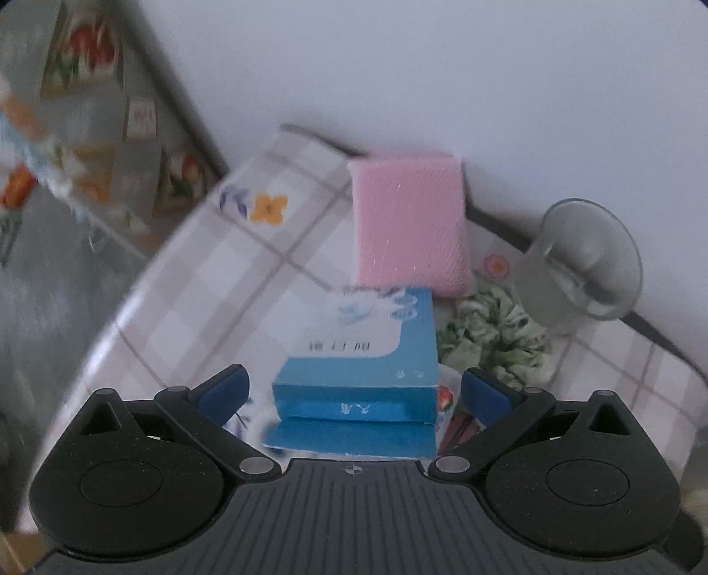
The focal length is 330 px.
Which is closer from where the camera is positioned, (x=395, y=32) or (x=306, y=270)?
(x=395, y=32)

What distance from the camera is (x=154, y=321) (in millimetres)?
238

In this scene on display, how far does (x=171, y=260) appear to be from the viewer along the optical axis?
0.254 metres

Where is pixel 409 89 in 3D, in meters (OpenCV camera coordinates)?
(0.036, -0.137, 0.191)

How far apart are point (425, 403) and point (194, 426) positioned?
7.9 centimetres

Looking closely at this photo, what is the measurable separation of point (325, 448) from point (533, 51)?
203 mm

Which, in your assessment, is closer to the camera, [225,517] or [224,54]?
[225,517]

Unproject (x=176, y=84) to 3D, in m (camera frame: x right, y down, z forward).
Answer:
(-0.253, -0.298, 0.353)

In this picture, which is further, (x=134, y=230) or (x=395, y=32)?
(x=134, y=230)

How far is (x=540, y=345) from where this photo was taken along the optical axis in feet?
0.579

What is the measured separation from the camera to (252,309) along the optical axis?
235mm

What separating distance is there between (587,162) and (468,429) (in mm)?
181

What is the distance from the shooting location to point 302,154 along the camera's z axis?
0.899 feet

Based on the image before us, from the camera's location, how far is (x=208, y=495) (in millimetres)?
51

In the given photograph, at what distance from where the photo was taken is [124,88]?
0.284 meters

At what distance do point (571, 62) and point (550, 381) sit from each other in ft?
0.647

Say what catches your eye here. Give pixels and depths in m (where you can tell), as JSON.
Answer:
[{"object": "blue carton", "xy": [359, 367]}, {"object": "green scrunchie", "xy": [496, 336], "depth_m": 0.186}, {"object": "checked tablecloth", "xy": [213, 283], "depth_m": 0.243}]

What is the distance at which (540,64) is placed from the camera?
120 mm
